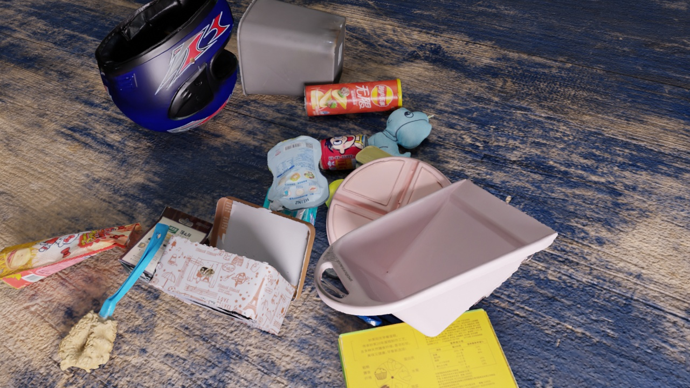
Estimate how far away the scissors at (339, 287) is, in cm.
74.3
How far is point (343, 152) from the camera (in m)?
0.945
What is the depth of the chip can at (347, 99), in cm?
110.9
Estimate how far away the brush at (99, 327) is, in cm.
76.4
